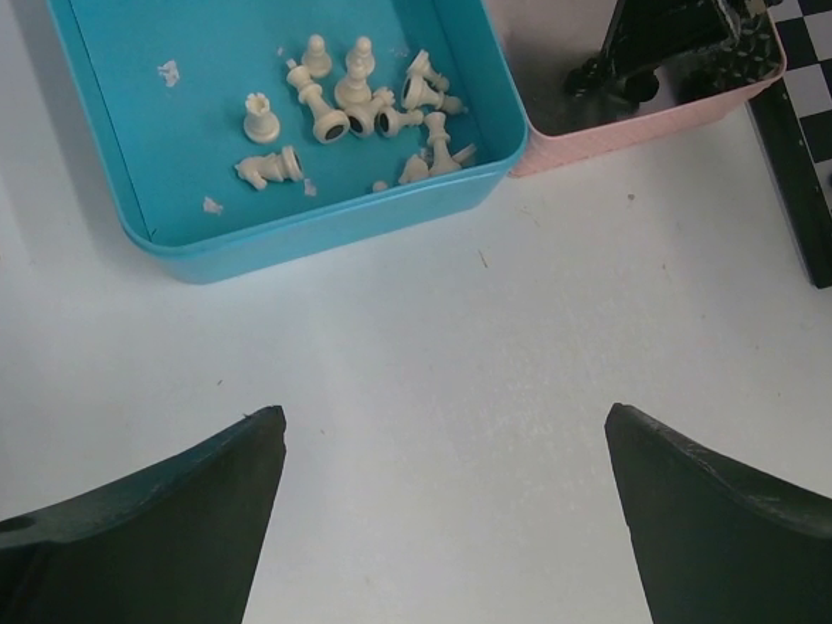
From the hand's current position, the blue tray at (170, 143) is to the left.
Distance from the claw tips to the chessboard at (829, 119) is estimated at 14.4 in.
The left-right offset of the pink tray at (549, 34) with respect to the end effector is 2.4 in right.
Along the tool axis, the pink tray at (549, 34) sits beyond the tool tip by 10.7 in.
The distance between the lens and the blue tray at (170, 143) is 10.9 in.
